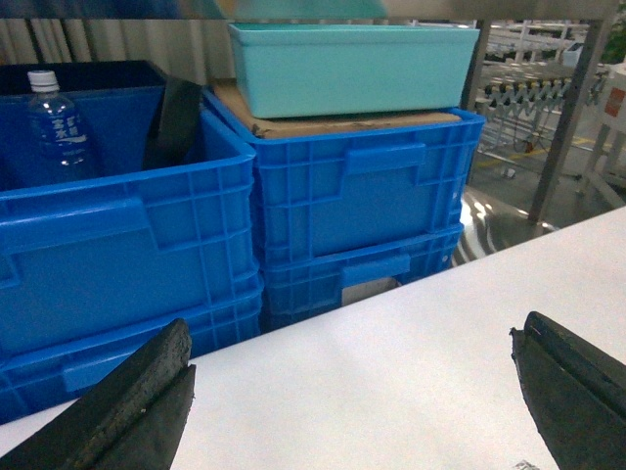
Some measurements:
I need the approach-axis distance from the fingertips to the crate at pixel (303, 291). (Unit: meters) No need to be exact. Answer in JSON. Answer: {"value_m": 0.34}
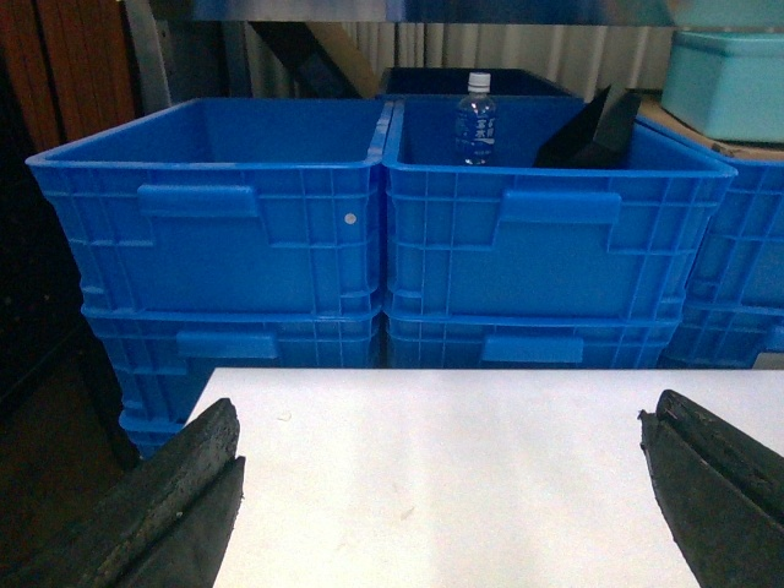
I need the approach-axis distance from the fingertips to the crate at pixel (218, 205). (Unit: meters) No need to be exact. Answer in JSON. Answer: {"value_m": 0.34}
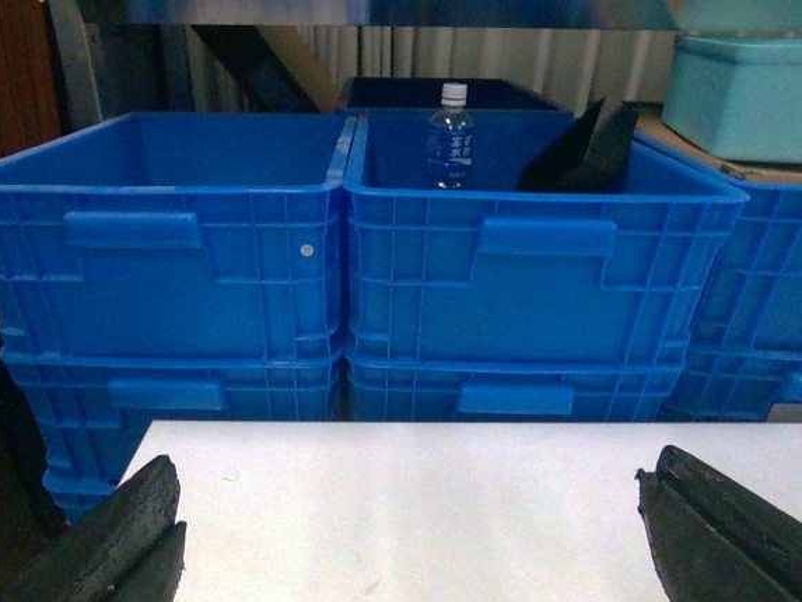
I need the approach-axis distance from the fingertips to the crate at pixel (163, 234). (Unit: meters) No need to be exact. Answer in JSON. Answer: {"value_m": 0.34}
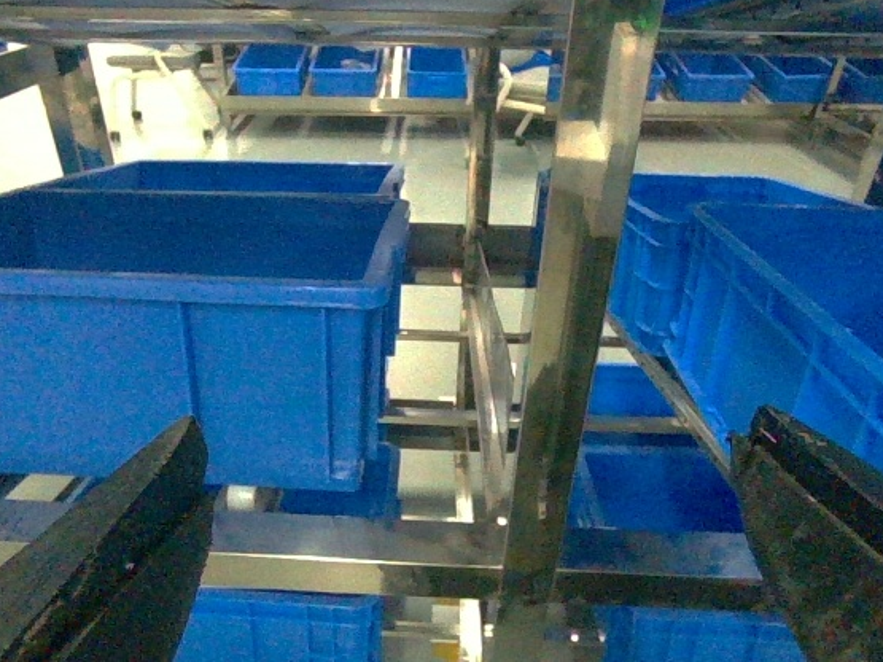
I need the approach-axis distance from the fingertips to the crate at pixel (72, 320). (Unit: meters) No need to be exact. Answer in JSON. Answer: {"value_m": 0.30}
